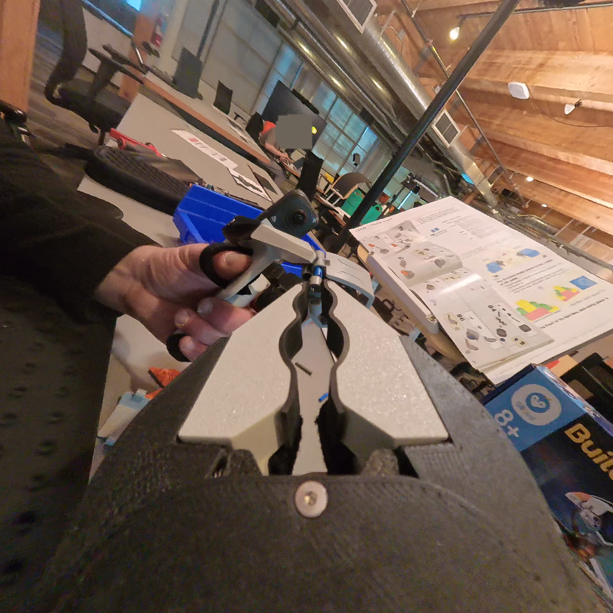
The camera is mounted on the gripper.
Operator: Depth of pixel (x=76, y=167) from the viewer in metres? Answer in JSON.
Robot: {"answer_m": 1.89}
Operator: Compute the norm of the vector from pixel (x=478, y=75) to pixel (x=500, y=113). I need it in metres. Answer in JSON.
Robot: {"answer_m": 1.14}
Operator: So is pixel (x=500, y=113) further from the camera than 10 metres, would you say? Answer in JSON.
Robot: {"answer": false}
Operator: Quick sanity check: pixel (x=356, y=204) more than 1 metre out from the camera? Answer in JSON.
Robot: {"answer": true}
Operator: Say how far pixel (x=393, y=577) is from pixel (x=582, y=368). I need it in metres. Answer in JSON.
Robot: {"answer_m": 1.43}
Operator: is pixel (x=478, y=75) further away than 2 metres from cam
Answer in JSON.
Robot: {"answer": true}
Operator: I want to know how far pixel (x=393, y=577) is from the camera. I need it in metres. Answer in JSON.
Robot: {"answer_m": 0.04}
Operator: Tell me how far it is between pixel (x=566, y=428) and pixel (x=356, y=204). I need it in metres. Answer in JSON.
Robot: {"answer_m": 3.37}
